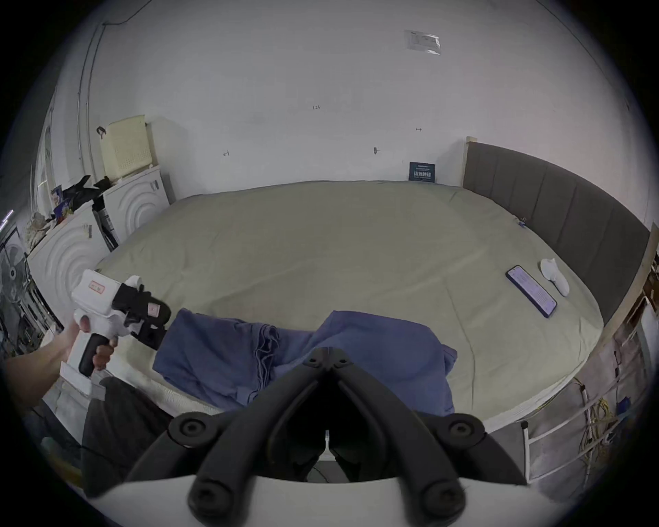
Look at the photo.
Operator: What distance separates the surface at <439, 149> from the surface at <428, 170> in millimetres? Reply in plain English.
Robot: The straight-line distance between the surface at <439, 149> and the surface at <428, 170> is 160 millimetres.
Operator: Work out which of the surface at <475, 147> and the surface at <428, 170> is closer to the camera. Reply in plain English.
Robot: In this photo, of the surface at <475, 147> and the surface at <428, 170>, the one closer to the camera is the surface at <475, 147>.
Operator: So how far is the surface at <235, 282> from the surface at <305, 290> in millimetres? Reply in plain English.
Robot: The estimated distance from the surface at <305, 290> to the surface at <235, 282> is 158 millimetres.
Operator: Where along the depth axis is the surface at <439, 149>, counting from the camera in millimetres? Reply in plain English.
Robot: The z-distance from the camera to the surface at <439, 149> is 957 millimetres.
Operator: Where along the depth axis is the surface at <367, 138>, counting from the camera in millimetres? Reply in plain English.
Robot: Measured from the camera, the surface at <367, 138> is 983 millimetres away.
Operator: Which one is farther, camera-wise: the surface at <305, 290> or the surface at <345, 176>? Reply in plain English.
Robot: In terms of distance to the camera, between the surface at <305, 290> and the surface at <345, 176> the larger belongs to the surface at <345, 176>.
